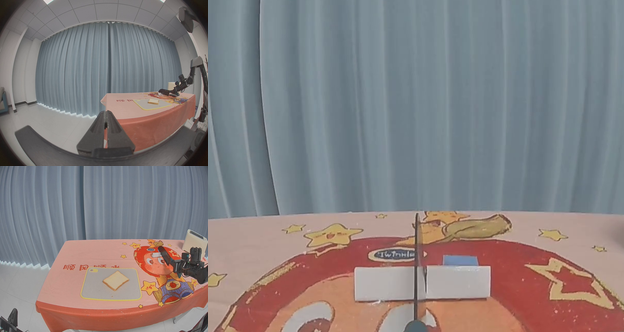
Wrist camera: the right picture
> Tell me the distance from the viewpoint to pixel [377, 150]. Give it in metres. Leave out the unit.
0.956
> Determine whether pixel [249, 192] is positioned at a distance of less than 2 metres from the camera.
yes
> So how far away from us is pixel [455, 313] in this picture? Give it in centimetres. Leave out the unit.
18.5
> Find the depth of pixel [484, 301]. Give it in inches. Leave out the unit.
7.8
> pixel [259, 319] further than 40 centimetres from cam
no
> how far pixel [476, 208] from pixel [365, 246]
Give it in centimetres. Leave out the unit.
68.8
